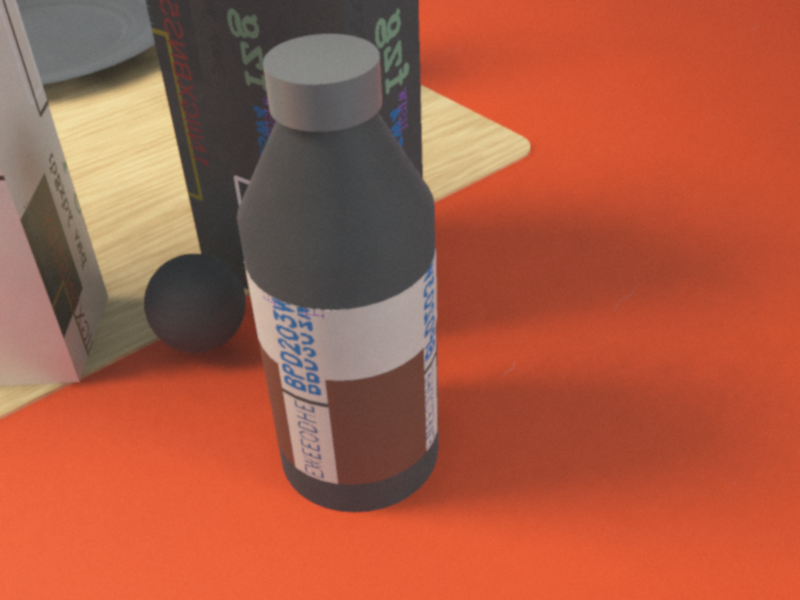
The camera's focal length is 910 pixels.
How far back from the lens is the ball seen at column 194, row 302? [millimetres] Number only. Answer: 343
whether the bottle seen at column 342, row 281 is farther from the viewer than the spot at pixel column 257, row 113 Answer: no
How far into the scene is the spot at pixel column 586, row 334, counting from the camera? [millimetres] Number only. Answer: 372
Give me the range from the camera to the spot at pixel column 351, row 229. [millimetres] Number only. Answer: 239
What depth would a depth sensor at the camera report for the spot at pixel column 302, row 452? [millimetres] Number only. Answer: 295
What is the depth value of the spot at pixel column 411, row 469? [millimetres] Number only. Answer: 304
Is the spot at pixel column 400, row 427 more distant from the camera than 200 millimeters? Answer: yes
need distance the ball seen at column 194, row 302 to the bottle seen at column 342, row 281
[millimetres] Number only. Answer: 117
